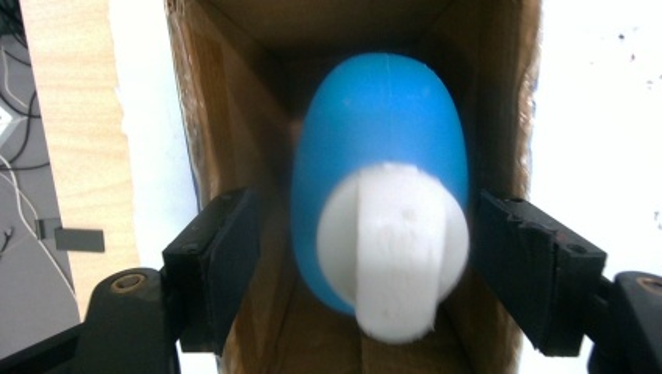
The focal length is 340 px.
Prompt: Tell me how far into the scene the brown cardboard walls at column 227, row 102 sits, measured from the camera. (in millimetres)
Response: 120 millimeters

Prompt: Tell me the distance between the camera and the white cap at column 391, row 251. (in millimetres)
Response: 67 millimeters

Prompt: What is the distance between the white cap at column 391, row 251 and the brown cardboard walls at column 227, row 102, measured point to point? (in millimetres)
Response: 84 millimeters

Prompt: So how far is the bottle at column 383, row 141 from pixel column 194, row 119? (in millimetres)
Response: 57 millimeters

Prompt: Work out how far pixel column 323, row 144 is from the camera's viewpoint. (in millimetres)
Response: 81 millimeters

